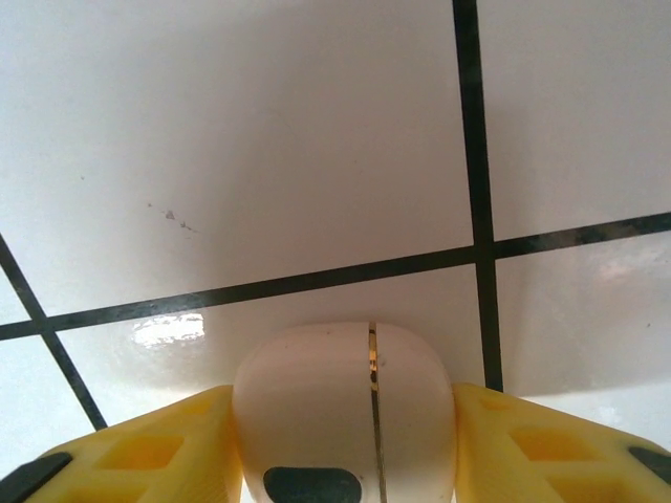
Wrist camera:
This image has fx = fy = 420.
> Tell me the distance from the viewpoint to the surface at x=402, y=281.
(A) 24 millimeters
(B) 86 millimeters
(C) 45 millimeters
(B) 86 millimeters
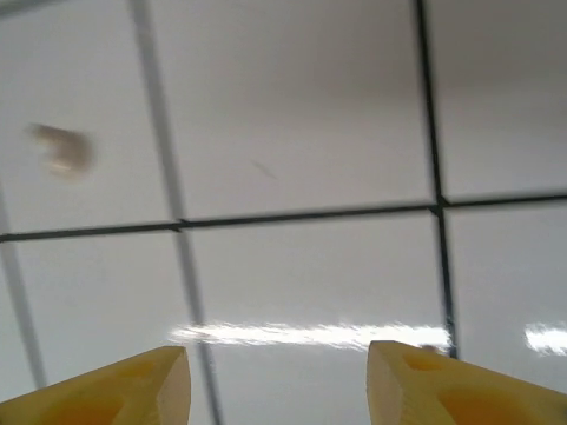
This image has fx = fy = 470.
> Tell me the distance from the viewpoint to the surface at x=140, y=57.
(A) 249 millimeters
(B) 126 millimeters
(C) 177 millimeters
(C) 177 millimeters
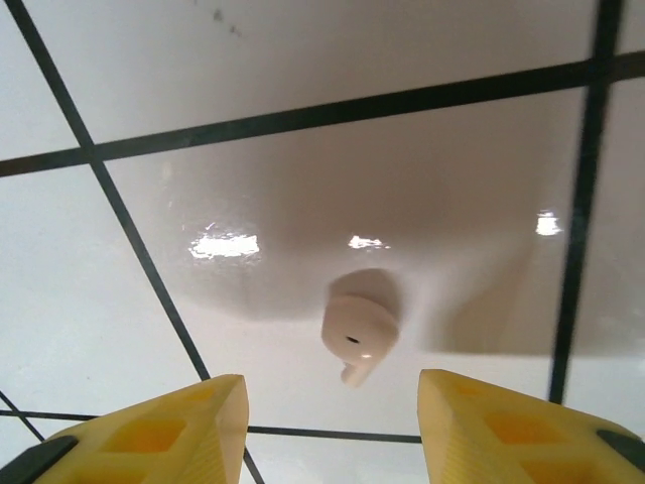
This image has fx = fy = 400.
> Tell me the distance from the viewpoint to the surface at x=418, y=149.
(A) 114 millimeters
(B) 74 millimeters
(B) 74 millimeters
